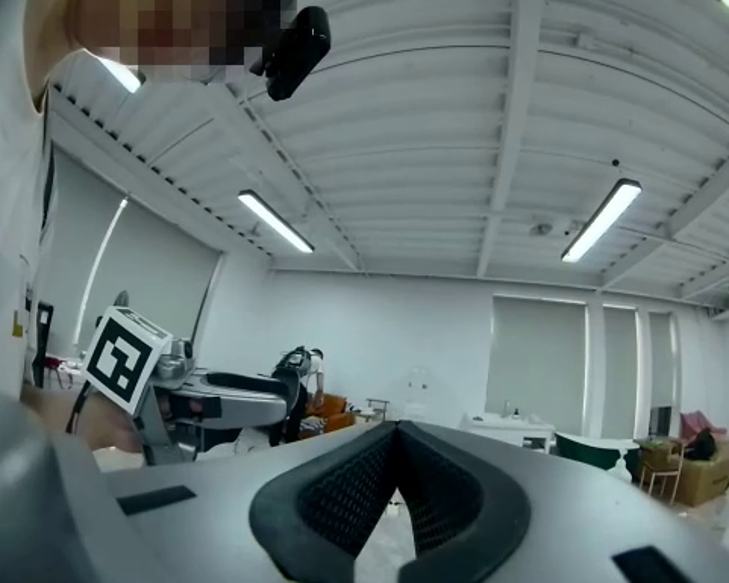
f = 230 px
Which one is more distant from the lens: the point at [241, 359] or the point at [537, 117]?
Probably the point at [241, 359].
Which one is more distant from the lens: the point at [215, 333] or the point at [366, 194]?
Probably the point at [215, 333].
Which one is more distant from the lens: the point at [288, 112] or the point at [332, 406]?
Probably the point at [332, 406].
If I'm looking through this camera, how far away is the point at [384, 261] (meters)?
Roughly 3.38 m from the viewpoint.
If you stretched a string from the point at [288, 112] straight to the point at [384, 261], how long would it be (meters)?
It comes to 2.29 m.
